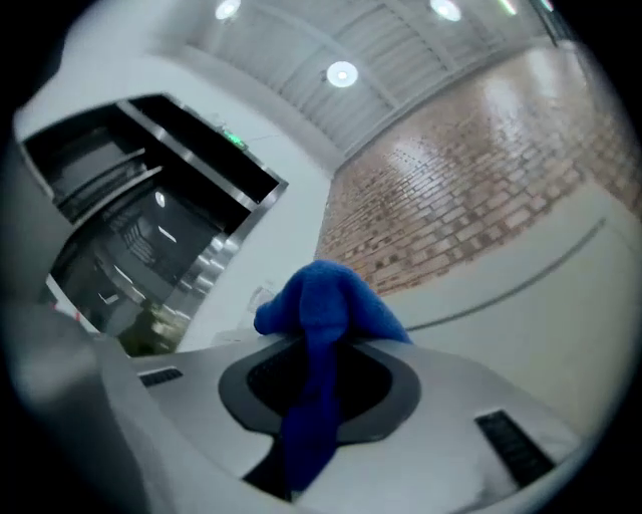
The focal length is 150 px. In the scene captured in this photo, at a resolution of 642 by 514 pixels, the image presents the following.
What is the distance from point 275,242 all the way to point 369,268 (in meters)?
0.656

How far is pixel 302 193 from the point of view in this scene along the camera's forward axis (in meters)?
1.685

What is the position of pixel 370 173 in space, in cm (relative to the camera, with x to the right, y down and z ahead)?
(52.3, -87.4, 147.7)

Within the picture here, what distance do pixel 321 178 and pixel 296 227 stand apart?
1.593 m

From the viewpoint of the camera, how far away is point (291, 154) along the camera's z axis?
2108 mm

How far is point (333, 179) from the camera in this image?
8.980ft

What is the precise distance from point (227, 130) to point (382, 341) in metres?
1.968

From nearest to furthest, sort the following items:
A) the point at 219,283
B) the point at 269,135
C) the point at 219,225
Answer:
the point at 219,283
the point at 219,225
the point at 269,135

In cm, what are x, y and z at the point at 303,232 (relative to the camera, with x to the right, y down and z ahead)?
(-16.7, -19.3, 132.7)

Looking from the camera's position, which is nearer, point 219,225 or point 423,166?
point 423,166

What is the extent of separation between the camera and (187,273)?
676mm

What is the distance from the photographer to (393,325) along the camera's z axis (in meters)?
0.085

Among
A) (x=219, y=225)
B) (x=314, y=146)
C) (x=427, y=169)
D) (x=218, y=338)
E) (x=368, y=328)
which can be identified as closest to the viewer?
(x=368, y=328)

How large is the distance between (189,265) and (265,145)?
1.795 meters

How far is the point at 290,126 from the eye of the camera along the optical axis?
2658mm

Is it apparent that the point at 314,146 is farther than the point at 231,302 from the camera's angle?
Yes

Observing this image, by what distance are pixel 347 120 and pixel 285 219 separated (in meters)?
3.192

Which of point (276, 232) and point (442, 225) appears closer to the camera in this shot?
point (442, 225)

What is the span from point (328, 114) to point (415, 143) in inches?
106.54

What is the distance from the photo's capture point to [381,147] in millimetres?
1785

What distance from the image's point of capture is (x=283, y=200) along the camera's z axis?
134.0 cm

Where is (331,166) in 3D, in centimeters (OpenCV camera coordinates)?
(21.0, -197.8, 311.4)

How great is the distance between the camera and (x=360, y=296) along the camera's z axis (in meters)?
0.087
